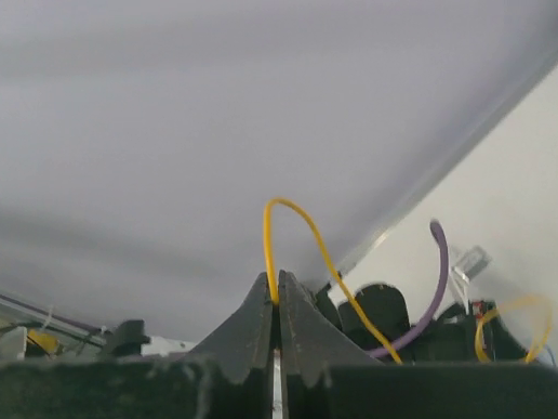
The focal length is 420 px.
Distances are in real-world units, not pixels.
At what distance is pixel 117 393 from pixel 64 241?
70.5cm

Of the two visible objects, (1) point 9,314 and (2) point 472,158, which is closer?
(1) point 9,314

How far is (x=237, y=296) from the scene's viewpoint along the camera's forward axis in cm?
83.0

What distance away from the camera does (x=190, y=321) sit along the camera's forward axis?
82.4 cm

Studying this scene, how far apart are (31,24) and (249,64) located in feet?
0.90

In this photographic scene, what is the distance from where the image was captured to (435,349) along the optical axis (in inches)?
17.22

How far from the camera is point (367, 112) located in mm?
727

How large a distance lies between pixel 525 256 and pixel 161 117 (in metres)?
0.55

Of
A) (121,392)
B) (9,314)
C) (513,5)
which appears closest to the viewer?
(121,392)

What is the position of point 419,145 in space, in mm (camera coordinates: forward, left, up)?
(802, -265, 120)

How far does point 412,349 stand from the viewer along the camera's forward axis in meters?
0.44

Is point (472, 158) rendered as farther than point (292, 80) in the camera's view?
Yes

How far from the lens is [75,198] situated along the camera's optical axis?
627mm

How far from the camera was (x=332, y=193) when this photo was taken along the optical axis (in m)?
0.79

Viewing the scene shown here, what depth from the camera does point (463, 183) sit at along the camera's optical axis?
73.0 cm

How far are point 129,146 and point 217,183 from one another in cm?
14.9

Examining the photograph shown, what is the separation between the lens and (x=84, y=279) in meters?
0.70

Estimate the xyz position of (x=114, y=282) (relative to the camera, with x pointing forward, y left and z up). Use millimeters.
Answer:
(722, 285, -125)

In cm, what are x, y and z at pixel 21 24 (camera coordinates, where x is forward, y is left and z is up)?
(50.2, 30.3, 21.7)

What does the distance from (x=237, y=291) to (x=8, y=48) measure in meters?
0.53

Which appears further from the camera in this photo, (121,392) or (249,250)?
(249,250)

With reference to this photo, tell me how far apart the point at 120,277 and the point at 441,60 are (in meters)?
0.67

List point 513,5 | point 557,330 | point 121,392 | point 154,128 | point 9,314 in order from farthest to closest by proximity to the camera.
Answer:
point 513,5, point 9,314, point 154,128, point 557,330, point 121,392
